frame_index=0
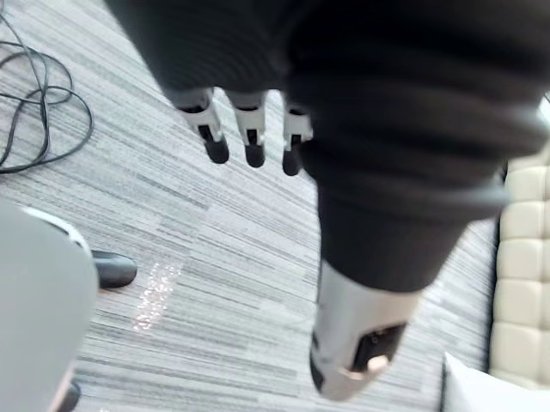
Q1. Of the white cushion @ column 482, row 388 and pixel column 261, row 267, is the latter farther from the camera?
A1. No

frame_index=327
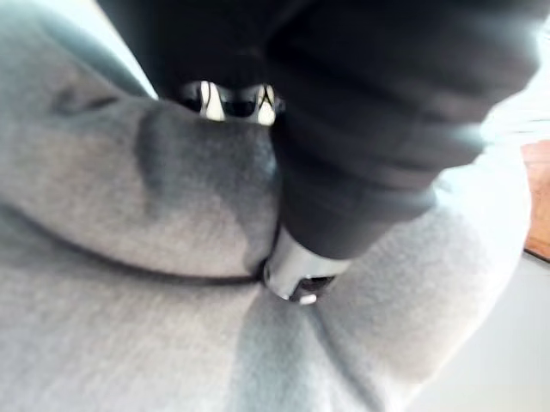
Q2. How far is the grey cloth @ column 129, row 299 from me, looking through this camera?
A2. About 8.4 cm

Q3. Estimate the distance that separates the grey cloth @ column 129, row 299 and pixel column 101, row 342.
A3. About 1.4 cm

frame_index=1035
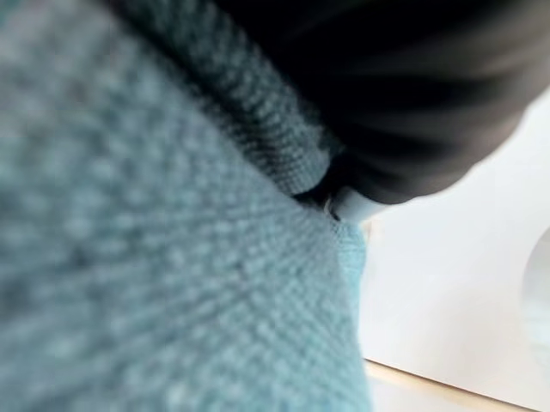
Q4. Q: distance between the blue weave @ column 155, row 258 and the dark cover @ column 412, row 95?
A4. About 4.9 cm

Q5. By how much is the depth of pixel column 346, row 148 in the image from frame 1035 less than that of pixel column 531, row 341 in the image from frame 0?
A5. 92.0 cm

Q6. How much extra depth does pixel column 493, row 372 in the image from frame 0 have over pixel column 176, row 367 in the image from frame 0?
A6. About 48.9 cm

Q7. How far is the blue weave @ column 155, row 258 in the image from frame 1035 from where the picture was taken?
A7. About 3.8 cm

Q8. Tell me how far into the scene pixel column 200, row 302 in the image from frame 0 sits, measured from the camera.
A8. About 58.7 cm

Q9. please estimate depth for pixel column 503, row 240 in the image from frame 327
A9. About 9.0 cm

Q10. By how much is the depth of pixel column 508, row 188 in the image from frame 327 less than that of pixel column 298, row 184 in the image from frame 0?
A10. 65.5 cm

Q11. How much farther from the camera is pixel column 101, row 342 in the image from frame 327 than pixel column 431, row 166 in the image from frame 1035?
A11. 2.3 cm

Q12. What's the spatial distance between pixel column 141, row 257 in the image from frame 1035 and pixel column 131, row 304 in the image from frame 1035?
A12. About 0.6 cm

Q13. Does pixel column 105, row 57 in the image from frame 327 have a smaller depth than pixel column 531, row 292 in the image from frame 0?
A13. Yes

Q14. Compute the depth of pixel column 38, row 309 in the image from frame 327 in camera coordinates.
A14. About 7.4 cm

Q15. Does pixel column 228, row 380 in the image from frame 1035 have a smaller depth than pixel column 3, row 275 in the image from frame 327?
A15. Yes

